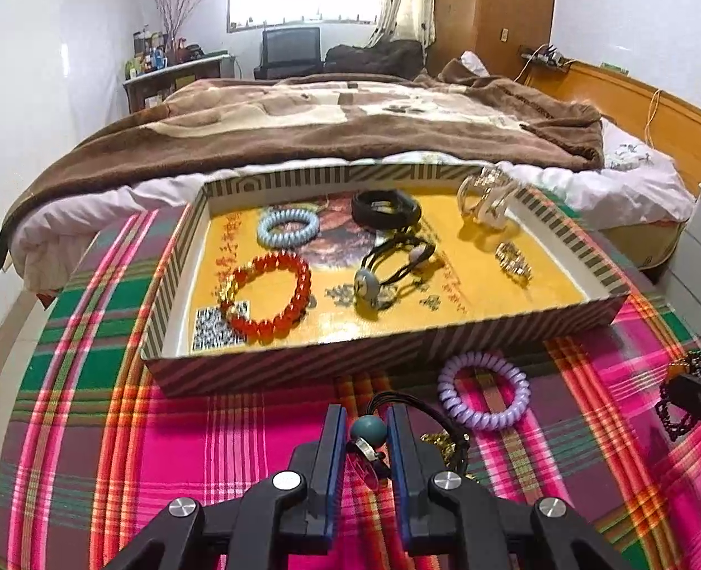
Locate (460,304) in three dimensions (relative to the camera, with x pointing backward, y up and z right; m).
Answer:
(-0.229, -0.012, 0.076)

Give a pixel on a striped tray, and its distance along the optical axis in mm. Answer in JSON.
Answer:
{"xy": [283, 366], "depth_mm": 168}

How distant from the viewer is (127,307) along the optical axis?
0.23 meters

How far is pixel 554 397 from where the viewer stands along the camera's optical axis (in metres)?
0.17

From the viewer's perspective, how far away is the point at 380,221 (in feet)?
0.95

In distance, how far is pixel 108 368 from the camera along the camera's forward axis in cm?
18.5

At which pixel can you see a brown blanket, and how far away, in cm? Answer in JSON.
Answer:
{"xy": [350, 123], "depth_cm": 76.6}

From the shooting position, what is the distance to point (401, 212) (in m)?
0.29

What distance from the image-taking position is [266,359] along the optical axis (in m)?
0.16

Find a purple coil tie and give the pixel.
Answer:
[484, 391]

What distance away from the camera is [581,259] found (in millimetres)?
250

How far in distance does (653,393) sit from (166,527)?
0.28 meters

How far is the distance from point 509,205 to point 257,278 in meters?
0.28

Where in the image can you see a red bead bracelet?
[272,296]

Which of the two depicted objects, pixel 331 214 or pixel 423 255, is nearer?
pixel 423 255

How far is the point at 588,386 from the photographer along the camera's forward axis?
0.577ft

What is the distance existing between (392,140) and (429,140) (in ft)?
0.31

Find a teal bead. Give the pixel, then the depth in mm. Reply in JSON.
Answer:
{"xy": [368, 430], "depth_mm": 107}

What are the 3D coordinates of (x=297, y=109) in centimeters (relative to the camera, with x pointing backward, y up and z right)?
(-90.6, 51.4, -15.9)

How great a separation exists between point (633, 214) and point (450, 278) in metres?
0.80

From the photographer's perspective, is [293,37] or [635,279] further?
[293,37]

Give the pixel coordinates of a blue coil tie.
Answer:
(288, 227)
